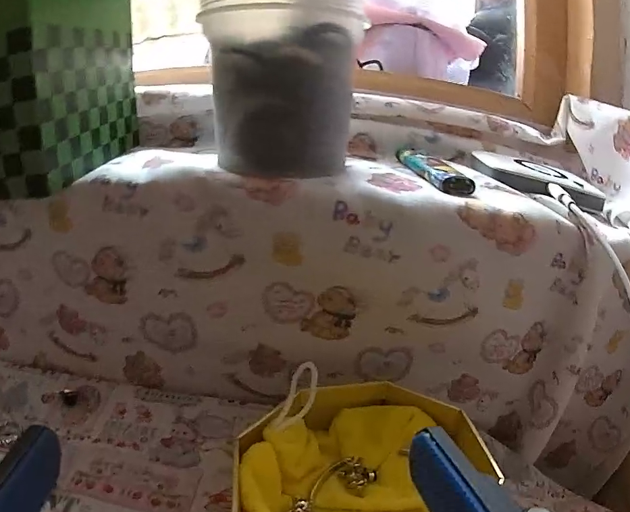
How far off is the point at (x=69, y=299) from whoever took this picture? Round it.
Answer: 23 cm, roughly.
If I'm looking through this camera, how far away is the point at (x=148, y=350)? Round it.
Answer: I'd say 24 cm.
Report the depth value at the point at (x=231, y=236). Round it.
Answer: Its depth is about 21 cm.
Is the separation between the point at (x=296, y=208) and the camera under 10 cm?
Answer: no
